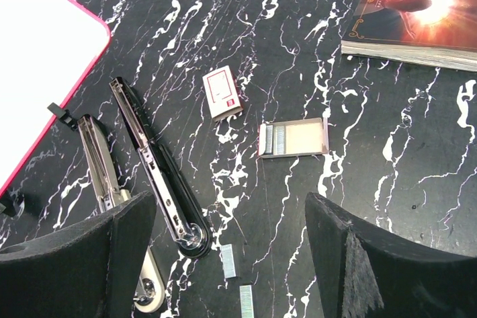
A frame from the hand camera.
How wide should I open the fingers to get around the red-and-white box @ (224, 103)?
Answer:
Around 3.9 cm across.
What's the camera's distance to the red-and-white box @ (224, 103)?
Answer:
I'd estimate 36.3 cm.
